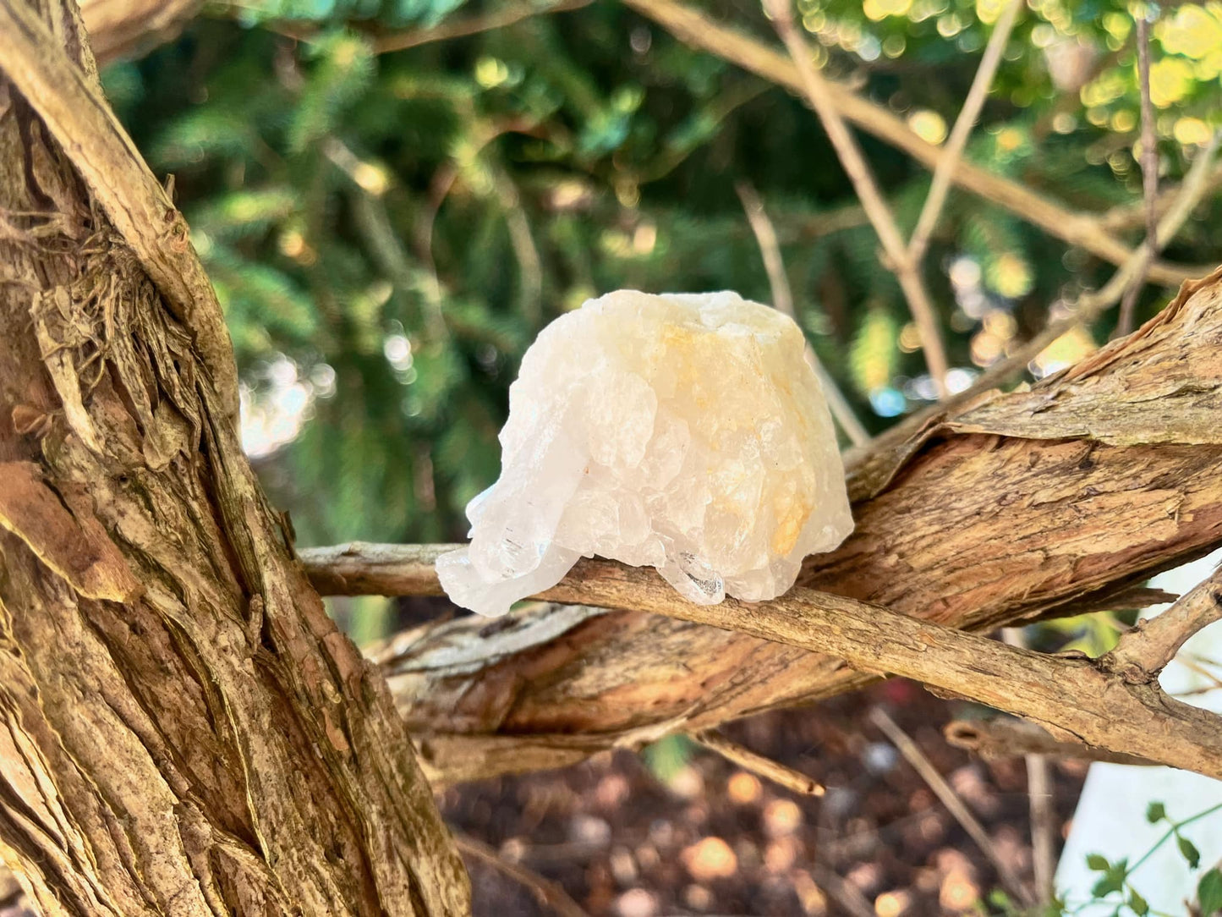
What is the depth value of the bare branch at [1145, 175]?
Around 11.7 in.
